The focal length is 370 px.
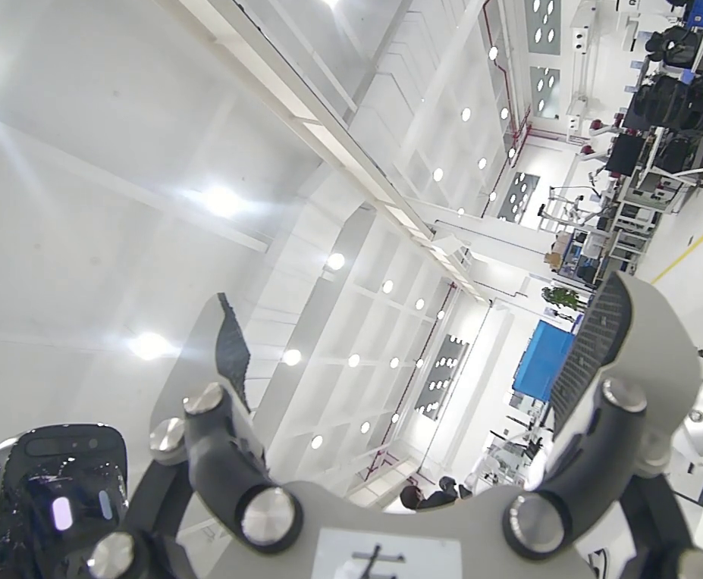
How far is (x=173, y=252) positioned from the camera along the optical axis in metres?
5.582

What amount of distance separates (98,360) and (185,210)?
2.573 m

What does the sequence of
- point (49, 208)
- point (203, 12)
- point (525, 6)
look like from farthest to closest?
point (525, 6) > point (49, 208) > point (203, 12)

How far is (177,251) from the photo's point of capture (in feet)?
18.451

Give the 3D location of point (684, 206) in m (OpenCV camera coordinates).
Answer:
(4.600, -1.142, 4.360)

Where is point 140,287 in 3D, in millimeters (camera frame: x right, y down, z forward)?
(-3064, -46, 5495)

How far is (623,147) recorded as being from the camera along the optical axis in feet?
13.720

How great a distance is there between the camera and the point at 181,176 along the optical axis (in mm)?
5170

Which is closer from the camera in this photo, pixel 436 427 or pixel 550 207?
pixel 550 207

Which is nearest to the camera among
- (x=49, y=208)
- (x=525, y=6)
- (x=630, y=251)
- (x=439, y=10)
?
(x=49, y=208)

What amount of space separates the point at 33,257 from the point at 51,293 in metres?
0.523

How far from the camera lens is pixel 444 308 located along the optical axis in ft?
25.451

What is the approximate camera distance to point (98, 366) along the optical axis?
218.92 inches

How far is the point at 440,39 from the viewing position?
239.64 inches

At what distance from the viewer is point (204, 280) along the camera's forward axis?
6014 millimetres

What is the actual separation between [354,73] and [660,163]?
4818 mm

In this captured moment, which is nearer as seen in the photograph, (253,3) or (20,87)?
(20,87)

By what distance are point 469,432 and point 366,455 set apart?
7.346 ft

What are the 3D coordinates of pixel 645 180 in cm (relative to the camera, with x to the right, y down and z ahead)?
(410.1, -151.7, 447.3)

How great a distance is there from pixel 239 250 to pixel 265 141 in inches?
71.45

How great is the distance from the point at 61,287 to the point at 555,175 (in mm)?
8561

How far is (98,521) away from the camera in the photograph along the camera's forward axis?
454 mm
